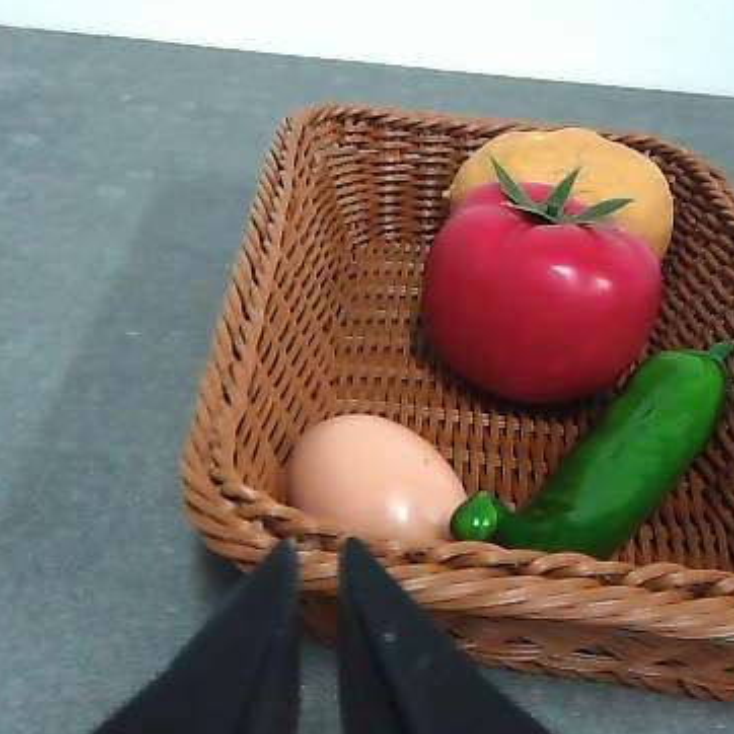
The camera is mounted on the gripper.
nearest to tool tip (the beige egg at (376, 477) vs the brown wicker basket at (266, 368)): The beige egg.
distance, fingertips to the glossy red tomato at (542, 307): 19.5 centimeters.
end effector to the green pepper at (619, 455) axial: 14.2 centimeters.
hand lateral shift for the green pepper at (619, 455): Right 8.9 centimeters.
